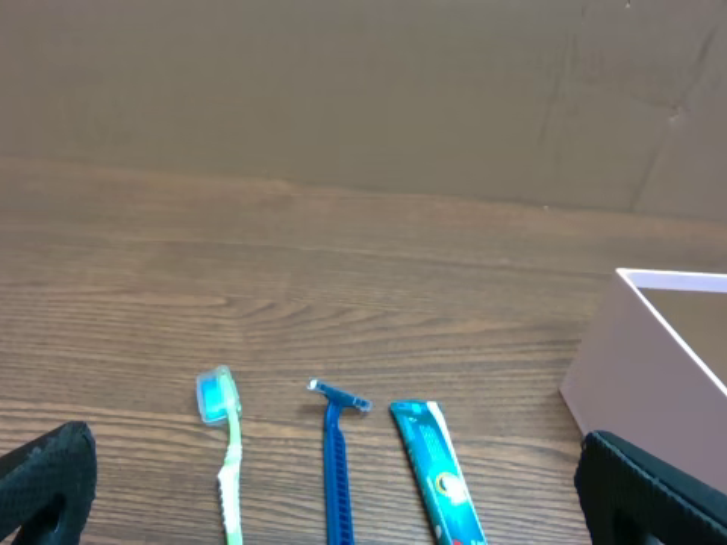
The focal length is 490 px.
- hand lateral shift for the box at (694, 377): 0.171 m to the right.
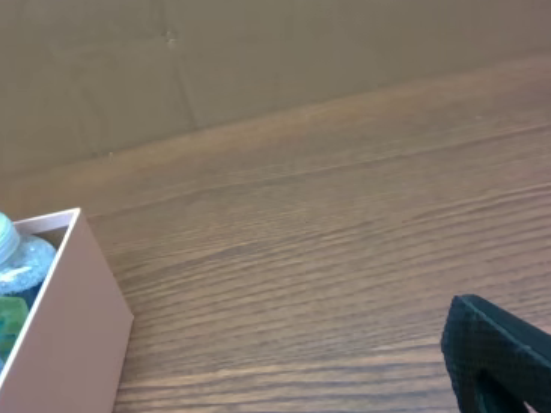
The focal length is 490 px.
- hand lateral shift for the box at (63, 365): 0.077 m to the left.
